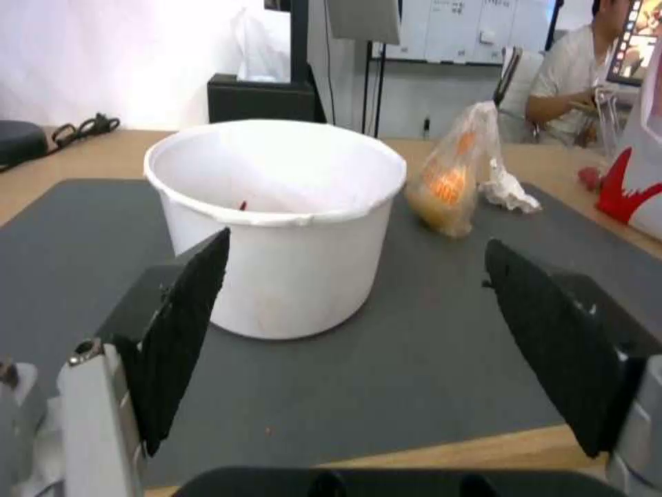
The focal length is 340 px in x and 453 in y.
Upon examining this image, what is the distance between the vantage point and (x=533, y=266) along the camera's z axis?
102 millimetres

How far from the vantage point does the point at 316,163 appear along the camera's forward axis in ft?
1.304

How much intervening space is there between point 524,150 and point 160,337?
38.01 inches

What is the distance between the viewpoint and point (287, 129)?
40.9 centimetres

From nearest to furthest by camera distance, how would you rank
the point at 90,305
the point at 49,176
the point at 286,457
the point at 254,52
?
the point at 286,457 < the point at 90,305 < the point at 49,176 < the point at 254,52

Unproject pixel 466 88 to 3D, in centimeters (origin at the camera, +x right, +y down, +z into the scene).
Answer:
(125.6, -112.2, 309.2)

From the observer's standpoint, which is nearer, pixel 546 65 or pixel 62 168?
pixel 62 168

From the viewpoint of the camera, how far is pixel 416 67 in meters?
2.951

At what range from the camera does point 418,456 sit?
8.30 inches

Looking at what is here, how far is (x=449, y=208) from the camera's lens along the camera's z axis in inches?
16.46

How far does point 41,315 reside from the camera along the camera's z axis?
0.275 metres

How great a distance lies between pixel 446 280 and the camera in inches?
14.26

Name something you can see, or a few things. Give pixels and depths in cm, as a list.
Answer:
- bowl (276, 220): 22.4 cm
- food bag (451, 183): 41.4 cm

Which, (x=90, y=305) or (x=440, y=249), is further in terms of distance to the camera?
(x=440, y=249)

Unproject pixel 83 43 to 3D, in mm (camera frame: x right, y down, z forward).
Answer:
(-496, -309, 663)

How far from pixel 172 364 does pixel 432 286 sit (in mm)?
304

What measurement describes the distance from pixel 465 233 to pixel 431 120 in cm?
293.9

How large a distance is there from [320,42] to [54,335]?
2.762m
